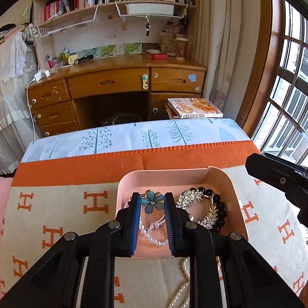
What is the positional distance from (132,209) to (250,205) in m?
0.25

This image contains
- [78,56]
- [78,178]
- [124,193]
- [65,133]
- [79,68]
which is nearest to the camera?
[124,193]

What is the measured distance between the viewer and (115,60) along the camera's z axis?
806mm

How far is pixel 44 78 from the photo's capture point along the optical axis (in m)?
0.67

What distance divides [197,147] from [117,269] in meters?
0.29

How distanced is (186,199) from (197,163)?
0.10m

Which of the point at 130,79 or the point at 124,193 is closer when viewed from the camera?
the point at 124,193

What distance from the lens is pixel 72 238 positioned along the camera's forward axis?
0.06 metres

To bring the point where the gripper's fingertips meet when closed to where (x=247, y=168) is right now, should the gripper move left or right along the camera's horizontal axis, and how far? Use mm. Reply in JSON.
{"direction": "right", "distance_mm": 78}

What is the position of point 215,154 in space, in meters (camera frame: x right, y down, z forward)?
(0.140, 0.001, 0.312)

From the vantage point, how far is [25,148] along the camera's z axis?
2.608 ft

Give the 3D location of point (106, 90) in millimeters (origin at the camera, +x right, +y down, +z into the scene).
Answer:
(-282, -377, 774)

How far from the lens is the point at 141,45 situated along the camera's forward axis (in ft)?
3.29

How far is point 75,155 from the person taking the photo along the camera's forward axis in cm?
30.1

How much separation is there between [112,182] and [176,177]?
0.12 meters

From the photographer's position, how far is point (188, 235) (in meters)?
0.07

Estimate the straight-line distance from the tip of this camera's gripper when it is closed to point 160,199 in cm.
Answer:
5.5

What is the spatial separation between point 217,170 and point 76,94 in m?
0.88

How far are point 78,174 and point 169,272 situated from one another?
0.24 m

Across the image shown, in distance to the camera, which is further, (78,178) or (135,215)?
(78,178)

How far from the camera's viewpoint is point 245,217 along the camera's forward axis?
0.21 metres

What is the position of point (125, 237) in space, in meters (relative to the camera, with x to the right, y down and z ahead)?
(-0.015, 0.045, 0.070)

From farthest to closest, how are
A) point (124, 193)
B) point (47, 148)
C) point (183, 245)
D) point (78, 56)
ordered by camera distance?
point (78, 56)
point (47, 148)
point (124, 193)
point (183, 245)

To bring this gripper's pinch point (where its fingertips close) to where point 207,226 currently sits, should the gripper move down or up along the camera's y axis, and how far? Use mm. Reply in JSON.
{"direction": "down", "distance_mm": 67}

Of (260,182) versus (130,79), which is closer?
(260,182)

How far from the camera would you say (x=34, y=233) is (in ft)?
0.54

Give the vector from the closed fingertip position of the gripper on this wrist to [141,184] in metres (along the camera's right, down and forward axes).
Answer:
(-0.017, 0.009, 0.107)
